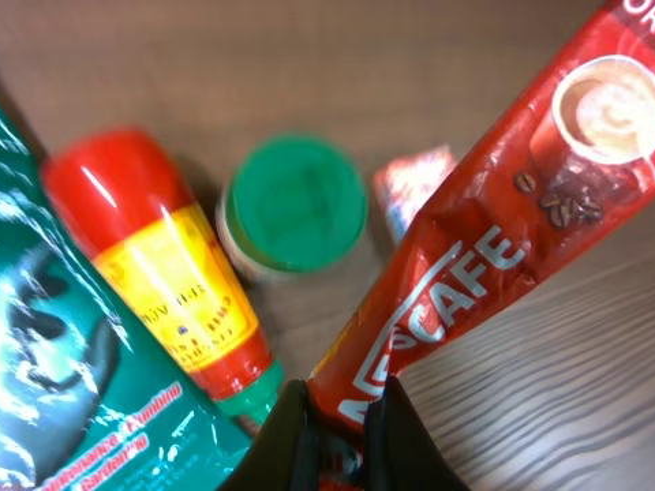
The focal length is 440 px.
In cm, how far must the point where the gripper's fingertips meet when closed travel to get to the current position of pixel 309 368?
19.2

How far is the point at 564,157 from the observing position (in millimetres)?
81

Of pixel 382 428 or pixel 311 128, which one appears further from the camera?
pixel 311 128

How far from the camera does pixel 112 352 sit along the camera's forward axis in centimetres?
23.1

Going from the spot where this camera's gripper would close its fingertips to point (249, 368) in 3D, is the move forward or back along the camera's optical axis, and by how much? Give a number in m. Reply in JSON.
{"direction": "forward", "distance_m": 0.130}

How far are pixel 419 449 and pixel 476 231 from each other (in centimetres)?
4.1

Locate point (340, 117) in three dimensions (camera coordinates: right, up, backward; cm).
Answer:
(1.0, 9.3, -32.2)

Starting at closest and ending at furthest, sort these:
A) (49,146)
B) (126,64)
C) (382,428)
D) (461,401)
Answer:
(382,428) < (49,146) < (126,64) < (461,401)

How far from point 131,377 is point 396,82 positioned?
27.4 centimetres

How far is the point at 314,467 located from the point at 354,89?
0.972ft

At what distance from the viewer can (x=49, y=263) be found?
0.23 m

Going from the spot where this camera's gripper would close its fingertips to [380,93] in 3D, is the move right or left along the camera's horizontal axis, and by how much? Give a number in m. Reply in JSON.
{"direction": "right", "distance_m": 0.038}

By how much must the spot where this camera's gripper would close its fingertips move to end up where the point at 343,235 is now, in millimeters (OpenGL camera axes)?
(5, 39, -119)

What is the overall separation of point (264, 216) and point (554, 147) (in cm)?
14.2

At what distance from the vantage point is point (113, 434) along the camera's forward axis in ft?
0.73

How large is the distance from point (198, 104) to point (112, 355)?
0.16m

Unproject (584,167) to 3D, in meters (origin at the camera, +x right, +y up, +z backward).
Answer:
(0.048, 0.015, -0.080)

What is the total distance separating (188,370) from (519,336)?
25.2 cm

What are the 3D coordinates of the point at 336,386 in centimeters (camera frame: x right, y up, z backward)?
(0.2, -2.7, -8.5)

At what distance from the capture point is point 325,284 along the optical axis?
295 mm

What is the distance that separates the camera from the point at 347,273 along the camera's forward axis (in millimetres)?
301

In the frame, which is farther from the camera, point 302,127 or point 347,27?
point 347,27

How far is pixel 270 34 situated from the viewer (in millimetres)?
314

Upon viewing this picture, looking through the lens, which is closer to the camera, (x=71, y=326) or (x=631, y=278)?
(x=71, y=326)

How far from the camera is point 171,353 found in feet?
0.73

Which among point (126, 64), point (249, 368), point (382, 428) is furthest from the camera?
point (126, 64)

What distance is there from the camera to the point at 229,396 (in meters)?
0.22
